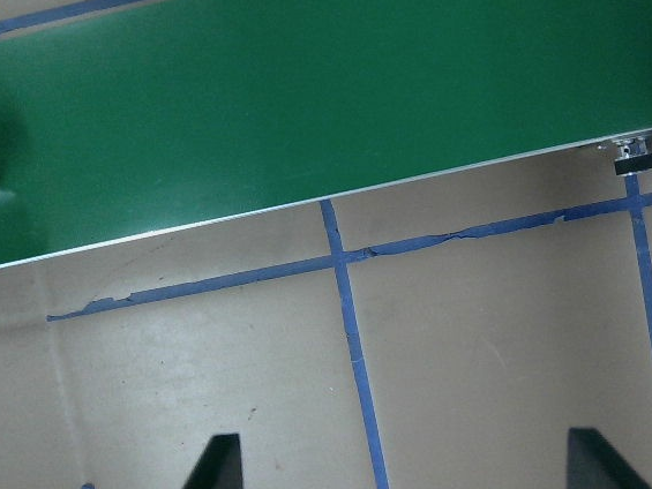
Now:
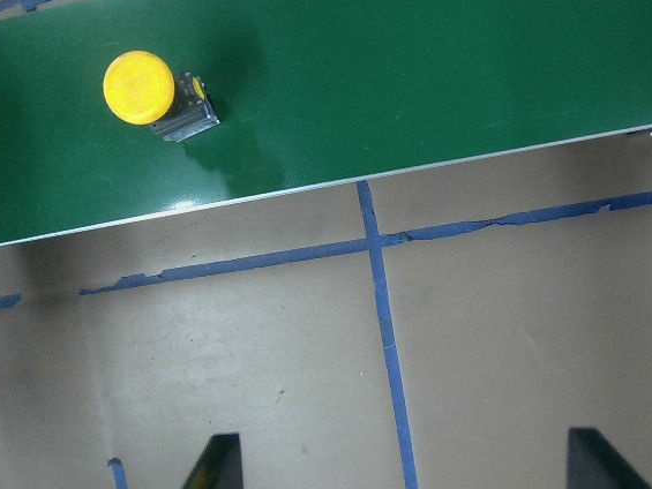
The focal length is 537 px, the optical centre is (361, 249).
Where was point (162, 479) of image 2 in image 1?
out of view
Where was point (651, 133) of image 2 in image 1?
[599, 146]
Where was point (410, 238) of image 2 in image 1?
[374, 253]
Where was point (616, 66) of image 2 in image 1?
[560, 85]
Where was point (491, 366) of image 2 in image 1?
[457, 376]
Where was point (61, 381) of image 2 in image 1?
[31, 408]
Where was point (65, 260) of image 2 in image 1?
[32, 286]
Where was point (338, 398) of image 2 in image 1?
[309, 414]
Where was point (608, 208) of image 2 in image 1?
[563, 218]
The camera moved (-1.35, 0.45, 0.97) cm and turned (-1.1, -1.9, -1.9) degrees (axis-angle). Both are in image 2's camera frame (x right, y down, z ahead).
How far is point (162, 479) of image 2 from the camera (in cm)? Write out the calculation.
In image 1: out of view, so can't triangulate
Depth ≈ 46.2 cm
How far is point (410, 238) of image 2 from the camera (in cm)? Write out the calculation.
In image 1: (374, 253)
Lens distortion: small
Corrected for the turn = (374, 253) rotated by (1.1, 1.9, 1.9) degrees = (392, 243)
Shift in x = 392 − 410 = -18 px
Pixels from centre = 392 − 361 = 31 px
Depth = (focal length × move right − pixels from centre × move ahead) / shift = (537 × (-1.35) − 31 × 0.97) / (-18) = (-724.95 − 30.07) / (-18) = -755.02 / (-18) = 41.9 cm
